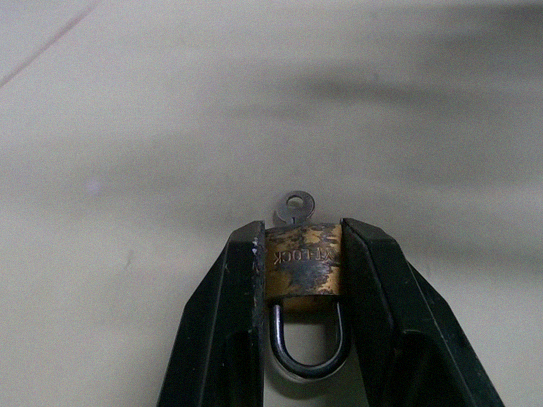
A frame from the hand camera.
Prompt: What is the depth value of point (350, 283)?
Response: about 8.3 cm

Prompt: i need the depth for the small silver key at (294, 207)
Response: about 10.9 cm

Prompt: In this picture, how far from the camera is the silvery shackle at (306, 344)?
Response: about 8.3 cm

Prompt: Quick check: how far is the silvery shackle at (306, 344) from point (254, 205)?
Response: about 4.7 cm

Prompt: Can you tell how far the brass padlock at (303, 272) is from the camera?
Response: about 8.4 cm

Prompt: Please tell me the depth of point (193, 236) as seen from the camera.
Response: about 10.6 cm

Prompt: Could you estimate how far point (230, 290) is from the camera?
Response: about 6.5 cm

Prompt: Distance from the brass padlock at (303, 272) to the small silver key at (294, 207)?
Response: about 3.0 cm

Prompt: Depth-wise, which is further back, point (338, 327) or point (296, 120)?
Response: point (296, 120)

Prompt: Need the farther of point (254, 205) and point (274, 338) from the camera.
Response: point (254, 205)

